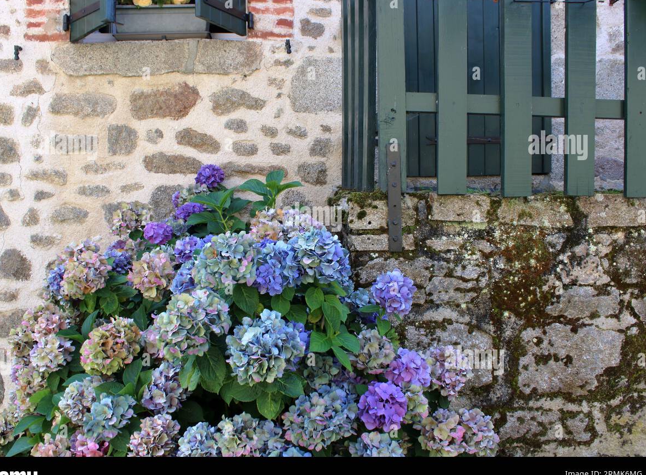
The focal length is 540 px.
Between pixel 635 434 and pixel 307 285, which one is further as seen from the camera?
pixel 635 434

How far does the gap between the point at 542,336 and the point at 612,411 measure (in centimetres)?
45

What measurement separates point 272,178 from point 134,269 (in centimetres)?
80

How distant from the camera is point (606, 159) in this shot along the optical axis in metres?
3.23

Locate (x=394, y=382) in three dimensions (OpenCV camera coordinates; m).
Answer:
(0.24, 0.48, 1.79)

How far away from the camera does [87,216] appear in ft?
9.70

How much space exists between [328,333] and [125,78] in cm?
209

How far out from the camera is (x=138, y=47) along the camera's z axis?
2.98 m

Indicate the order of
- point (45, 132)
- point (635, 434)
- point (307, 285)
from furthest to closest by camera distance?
point (45, 132) → point (635, 434) → point (307, 285)

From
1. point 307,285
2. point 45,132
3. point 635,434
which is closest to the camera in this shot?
point 307,285

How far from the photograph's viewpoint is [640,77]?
7.77 ft

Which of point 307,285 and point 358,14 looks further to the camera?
point 358,14

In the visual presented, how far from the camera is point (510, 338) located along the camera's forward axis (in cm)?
225

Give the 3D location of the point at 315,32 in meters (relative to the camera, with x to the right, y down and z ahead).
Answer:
(-0.04, -1.17, 3.10)

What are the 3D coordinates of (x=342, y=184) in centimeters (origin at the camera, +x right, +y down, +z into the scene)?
(11, -30, 303)

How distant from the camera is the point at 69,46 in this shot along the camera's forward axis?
296 centimetres

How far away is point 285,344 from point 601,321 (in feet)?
4.88

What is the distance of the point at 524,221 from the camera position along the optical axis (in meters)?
2.26

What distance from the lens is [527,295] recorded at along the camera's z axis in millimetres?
2246

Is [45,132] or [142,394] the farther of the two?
[45,132]

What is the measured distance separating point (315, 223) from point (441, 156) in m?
0.66

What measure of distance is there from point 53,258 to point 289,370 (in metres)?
1.91

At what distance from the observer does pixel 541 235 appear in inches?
89.0
